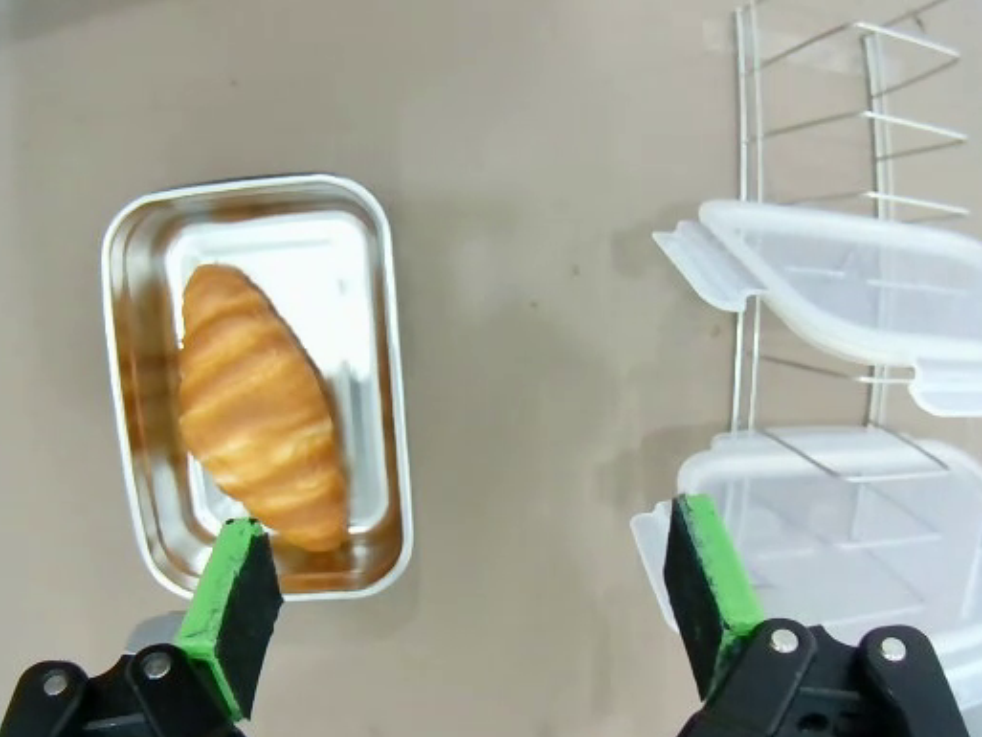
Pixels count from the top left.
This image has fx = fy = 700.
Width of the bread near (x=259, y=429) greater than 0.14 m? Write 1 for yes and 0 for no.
0

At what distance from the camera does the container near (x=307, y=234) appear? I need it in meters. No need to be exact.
0.33

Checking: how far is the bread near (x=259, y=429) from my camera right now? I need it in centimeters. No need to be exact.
30

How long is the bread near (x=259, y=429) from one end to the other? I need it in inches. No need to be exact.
5

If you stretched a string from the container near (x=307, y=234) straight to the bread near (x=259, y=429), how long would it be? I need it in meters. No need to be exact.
0.10

